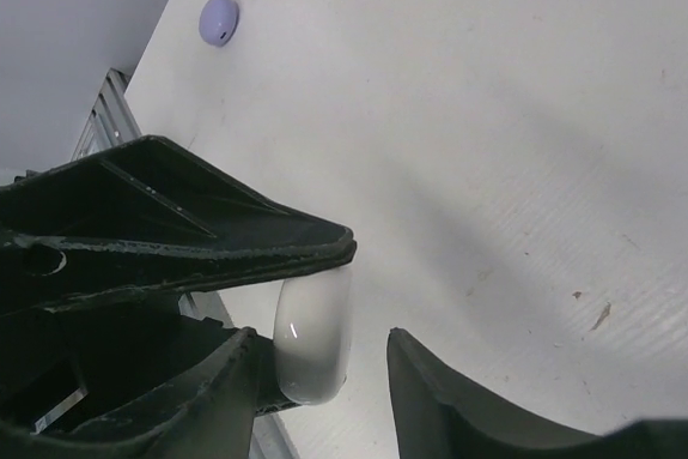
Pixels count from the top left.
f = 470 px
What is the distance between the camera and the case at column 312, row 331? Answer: ~13.2 cm
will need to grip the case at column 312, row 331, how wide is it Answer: ~2.3 cm
